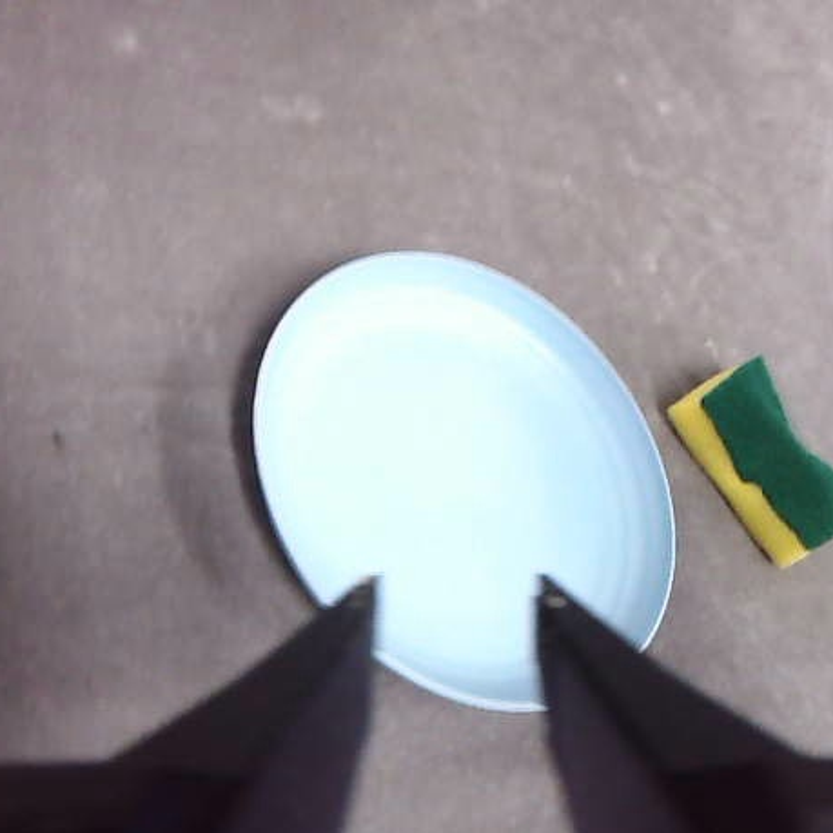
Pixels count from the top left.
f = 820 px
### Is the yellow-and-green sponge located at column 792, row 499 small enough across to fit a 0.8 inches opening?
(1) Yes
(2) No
(2)

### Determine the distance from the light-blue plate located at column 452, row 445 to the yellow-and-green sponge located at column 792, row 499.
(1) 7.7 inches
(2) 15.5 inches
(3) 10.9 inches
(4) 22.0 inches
(1)

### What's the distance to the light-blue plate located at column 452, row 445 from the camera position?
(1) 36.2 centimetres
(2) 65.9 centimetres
(1)

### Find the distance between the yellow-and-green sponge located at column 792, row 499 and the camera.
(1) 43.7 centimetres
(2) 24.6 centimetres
(1)

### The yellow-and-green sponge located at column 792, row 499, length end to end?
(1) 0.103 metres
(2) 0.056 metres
(1)

